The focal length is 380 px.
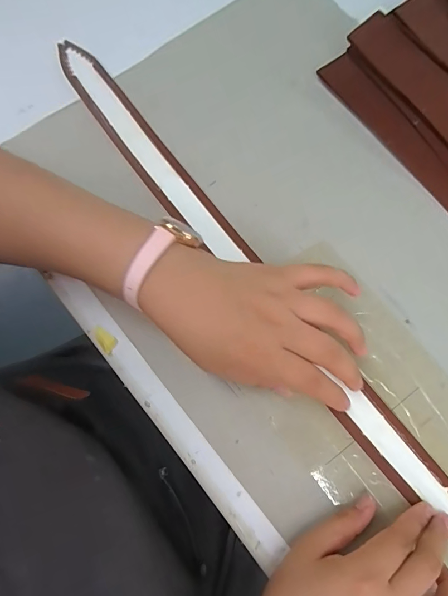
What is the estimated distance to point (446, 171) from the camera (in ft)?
1.08

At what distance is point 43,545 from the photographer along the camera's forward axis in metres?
0.18

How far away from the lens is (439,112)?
0.34m

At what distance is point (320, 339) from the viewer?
0.768 ft

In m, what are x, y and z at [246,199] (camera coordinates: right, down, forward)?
(0.024, -0.080, 0.356)

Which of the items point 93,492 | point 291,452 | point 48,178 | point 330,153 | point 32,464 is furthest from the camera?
point 330,153

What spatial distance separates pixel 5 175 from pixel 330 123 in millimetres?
264

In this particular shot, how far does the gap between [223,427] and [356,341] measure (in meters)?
0.12

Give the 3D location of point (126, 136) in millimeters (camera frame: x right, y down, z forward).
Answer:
(-84, -139, 396)

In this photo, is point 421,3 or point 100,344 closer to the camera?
point 100,344

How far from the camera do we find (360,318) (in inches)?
11.59

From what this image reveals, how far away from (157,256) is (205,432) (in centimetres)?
13.4

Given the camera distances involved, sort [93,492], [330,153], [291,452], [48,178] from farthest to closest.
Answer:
[330,153] → [48,178] → [291,452] → [93,492]

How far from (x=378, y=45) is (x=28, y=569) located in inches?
17.98

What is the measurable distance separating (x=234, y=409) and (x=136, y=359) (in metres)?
0.09

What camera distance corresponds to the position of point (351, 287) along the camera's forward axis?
260 millimetres

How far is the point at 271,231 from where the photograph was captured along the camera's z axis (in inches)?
13.46

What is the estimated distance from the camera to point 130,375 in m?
0.31

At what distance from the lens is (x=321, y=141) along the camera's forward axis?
36.1cm

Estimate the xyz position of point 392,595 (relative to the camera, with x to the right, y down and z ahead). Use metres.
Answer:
(0.099, 0.175, 0.179)

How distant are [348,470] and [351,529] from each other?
0.142 ft

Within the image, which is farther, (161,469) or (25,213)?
(161,469)
